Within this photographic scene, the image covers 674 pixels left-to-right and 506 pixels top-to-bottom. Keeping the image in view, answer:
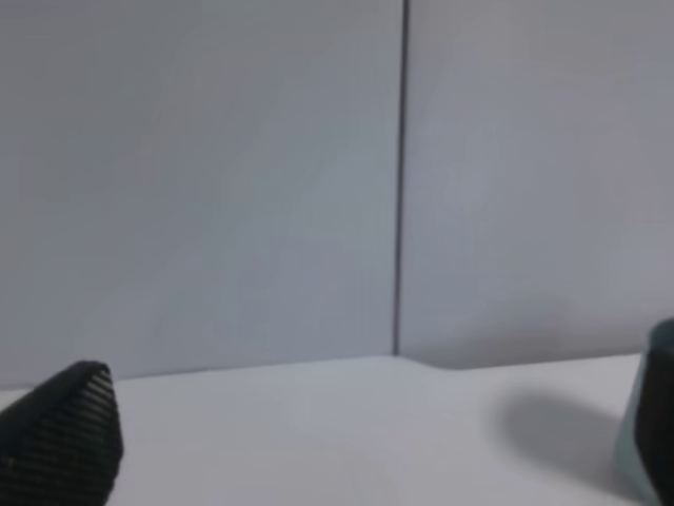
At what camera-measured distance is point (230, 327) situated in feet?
1.690

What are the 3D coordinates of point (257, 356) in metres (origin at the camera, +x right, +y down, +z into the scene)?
(-0.065, 0.089, 0.530)

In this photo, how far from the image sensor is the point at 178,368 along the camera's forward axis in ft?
1.709

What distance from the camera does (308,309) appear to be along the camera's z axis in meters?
0.521

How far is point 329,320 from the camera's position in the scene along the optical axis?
52.9 cm

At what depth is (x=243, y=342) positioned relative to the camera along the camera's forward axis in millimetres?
523

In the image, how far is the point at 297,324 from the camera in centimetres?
52.5

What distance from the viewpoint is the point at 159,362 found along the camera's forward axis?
51.5cm

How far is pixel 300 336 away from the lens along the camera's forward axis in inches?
20.87

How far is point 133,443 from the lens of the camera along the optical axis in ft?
1.469
